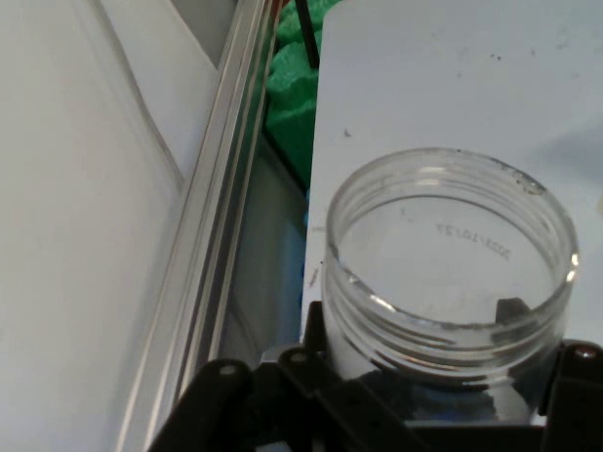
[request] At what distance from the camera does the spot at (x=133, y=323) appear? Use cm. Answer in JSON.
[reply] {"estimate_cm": 60.9}
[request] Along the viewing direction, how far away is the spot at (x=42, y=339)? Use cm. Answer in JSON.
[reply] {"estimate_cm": 50.6}
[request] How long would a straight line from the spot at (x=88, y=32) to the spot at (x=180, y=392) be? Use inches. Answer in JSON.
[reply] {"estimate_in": 16.4}
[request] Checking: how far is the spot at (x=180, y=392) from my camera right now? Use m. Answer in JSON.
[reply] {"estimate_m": 0.515}
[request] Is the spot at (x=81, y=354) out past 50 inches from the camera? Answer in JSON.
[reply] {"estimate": false}
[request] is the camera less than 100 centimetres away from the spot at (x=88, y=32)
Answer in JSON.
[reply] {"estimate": true}
